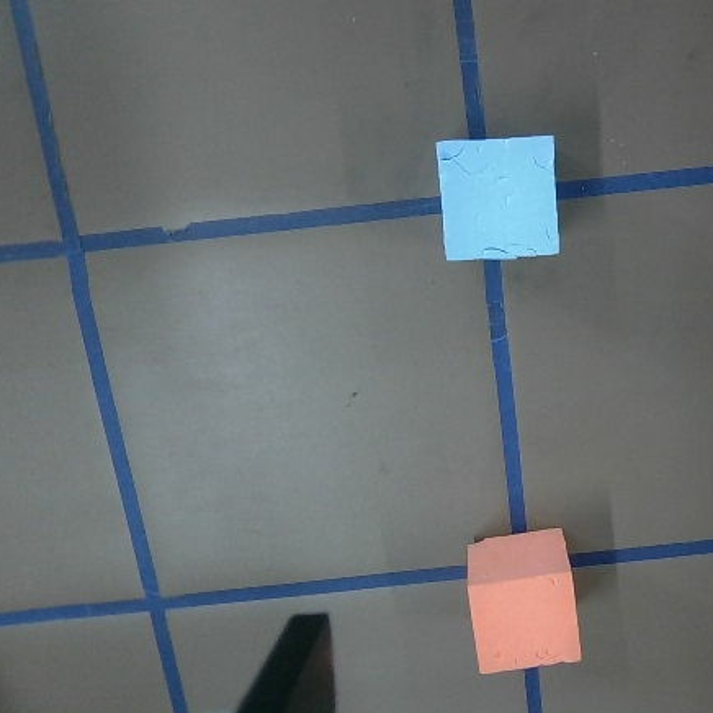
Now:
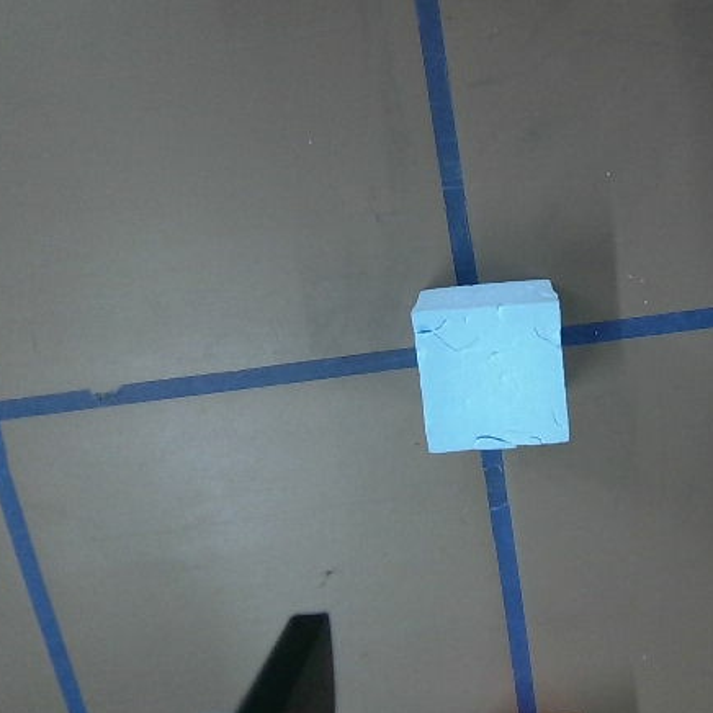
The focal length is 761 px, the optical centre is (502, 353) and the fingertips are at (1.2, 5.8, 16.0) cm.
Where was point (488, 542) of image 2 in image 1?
[489, 369]
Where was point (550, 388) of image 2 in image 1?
[544, 208]
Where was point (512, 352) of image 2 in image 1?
[515, 177]
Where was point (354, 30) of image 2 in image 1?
out of view
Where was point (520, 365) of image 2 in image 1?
[522, 188]
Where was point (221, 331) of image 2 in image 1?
[274, 179]
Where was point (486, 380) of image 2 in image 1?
[494, 200]
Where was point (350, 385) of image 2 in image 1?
[380, 228]
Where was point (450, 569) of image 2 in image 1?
[456, 393]
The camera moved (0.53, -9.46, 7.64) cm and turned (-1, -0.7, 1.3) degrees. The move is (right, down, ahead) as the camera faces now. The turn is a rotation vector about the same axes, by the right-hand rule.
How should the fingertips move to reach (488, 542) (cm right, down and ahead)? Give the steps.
Match in image 1: (489, 369)
Lens distortion: small
With the camera's turn undone = (489, 369) rotated by (1, 0.7, -1.3) degrees = (499, 356)
Shift in y = 356 - 542 = -186 px
Pixels from centre = 356 - 353 = 3 px
Depth = (focal length * move down - pixels from centre * move ahead) / shift = (761 * (-9.46) - 3 * 7.64) / (-186) = (-7199.06 - 22.92) / (-186) = -7221.98 / (-186) = 38.8 cm
Right of the camera = (x - centre x) * depth / focal length = (488 - 502) * 38.8 / 761 = -0.7 cm
Down from the camera = (y - centre y) * depth / focal length = (542 - 353) * 38.8 / 761 = 9.6 cm
From the fingertips = (right, down, depth) - fingertips = (-0.7, 9.6, 38.8) - (1.2, 5.8, 16.0) = (-1.9, 3.8, 22.8) cm
Between the fingers? no
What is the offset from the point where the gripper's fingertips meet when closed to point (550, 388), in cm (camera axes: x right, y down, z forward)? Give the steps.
Match in image 1: (544, 208)
Lens distortion: small
With the camera's turn undone = (544, 208) rotated by (1, 0.7, -1.3) degrees = (550, 193)
Shift in y = 193 - 388 = -195 px
Pixels from centre = 193 - 353 = -160 px
Depth = (focal length * move down - pixels from centre * move ahead) / shift = (761 * (-9.46) - (-160) * 7.64) / (-195) = (-7199.06 - (-1222.4)) / (-195) = -5976.66 / (-195) = 30.6 cm
Right of the camera = (x - centre x) * depth / focal length = (550 - 502) * 30.6 / 761 = 1.9 cm
Down from the camera = (y - centre y) * depth / focal length = (388 - 353) * 30.6 / 761 = 1.4 cm
From the fingertips = (right, down, depth) - fingertips = (1.9, 1.4, 30.6) - (1.2, 5.8, 16.0) = (0.7, -4.4, 14.6) cm
Between the fingers? no
